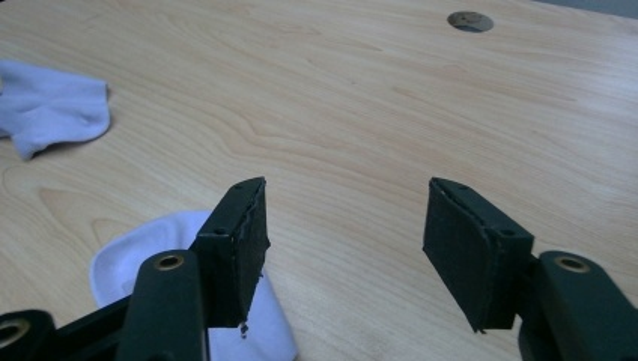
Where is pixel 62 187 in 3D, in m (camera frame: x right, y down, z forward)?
(-0.182, 0.005, 0.230)

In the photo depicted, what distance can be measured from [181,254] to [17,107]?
29.7 cm

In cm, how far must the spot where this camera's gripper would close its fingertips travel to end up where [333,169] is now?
12.1

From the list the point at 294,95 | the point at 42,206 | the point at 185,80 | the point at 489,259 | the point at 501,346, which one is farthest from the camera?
the point at 185,80

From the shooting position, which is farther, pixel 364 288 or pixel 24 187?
pixel 24 187

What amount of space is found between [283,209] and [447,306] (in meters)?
0.11

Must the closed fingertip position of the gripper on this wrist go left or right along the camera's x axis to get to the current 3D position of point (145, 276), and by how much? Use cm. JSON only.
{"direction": "left", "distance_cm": 4.3}

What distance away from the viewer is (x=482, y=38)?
33.9 cm

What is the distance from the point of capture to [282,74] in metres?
0.31

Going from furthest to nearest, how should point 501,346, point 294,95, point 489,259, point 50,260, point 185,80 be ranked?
point 185,80 → point 294,95 → point 50,260 → point 501,346 → point 489,259

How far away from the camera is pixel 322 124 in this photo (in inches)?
10.34

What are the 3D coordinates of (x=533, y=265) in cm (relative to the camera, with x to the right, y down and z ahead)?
(4.5, 1.8, 6.8)

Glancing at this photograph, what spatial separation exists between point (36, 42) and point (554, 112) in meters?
0.52

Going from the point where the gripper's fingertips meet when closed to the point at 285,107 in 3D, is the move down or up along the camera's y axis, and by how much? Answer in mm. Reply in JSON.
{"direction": "up", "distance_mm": 68}

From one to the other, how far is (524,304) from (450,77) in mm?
271

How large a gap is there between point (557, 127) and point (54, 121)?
15.60 inches

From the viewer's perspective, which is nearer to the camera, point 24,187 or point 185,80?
point 24,187

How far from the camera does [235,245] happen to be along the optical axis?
71 millimetres

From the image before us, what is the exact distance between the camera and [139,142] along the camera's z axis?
0.843 ft

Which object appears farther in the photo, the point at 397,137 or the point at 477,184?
the point at 397,137

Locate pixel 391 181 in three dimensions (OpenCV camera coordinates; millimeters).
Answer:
(50, 1, 225)

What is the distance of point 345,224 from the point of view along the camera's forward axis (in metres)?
0.20

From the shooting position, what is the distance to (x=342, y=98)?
0.28 meters

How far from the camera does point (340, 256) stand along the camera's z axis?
19.1 cm

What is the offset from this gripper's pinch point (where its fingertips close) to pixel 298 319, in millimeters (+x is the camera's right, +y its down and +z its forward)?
(-19, 66, 57)

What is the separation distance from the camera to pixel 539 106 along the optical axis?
27.0 centimetres

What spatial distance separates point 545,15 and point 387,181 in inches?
12.33
